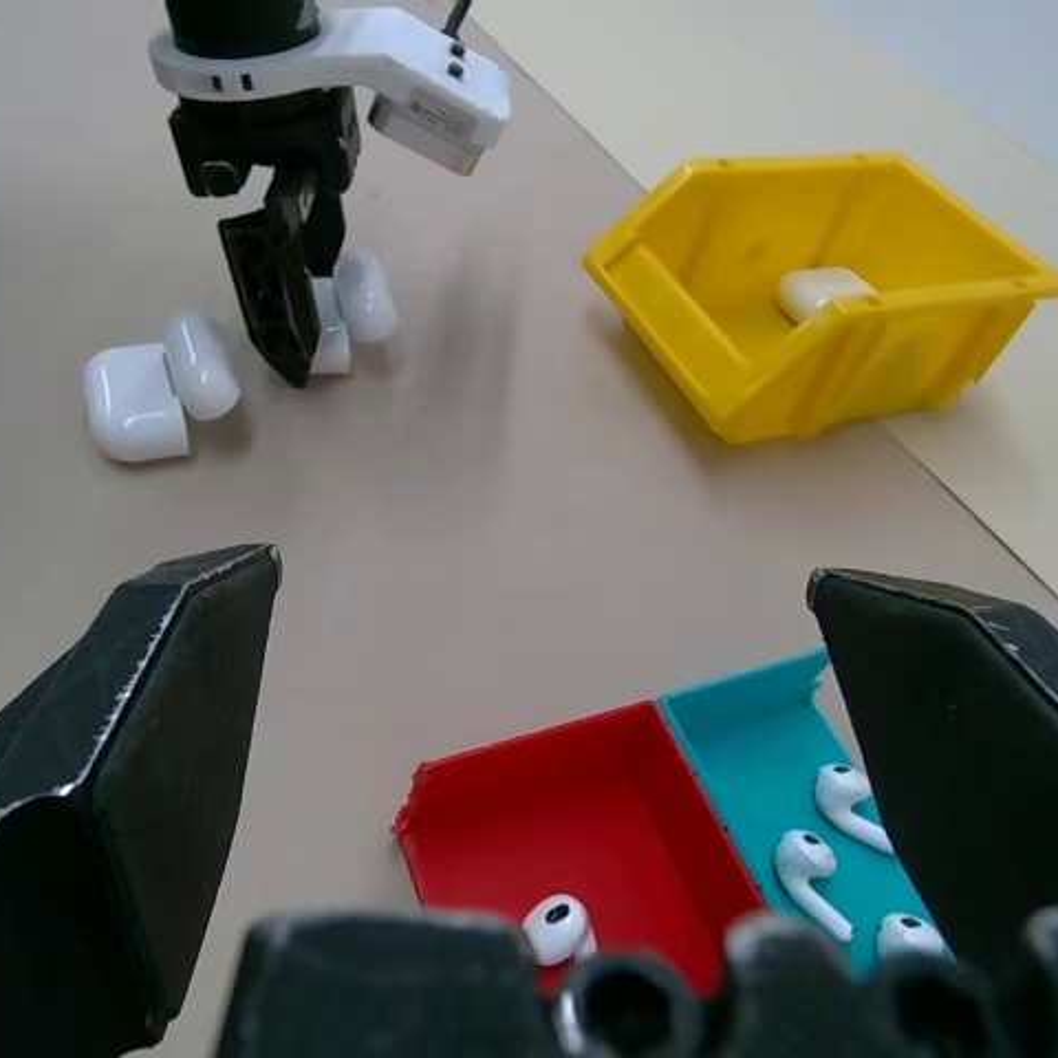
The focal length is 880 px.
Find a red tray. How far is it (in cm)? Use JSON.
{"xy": [589, 810], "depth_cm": 24.5}
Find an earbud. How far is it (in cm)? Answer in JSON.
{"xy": [803, 858], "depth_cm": 23.6}
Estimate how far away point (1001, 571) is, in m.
0.343
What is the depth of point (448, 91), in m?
0.301
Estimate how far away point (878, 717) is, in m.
0.087
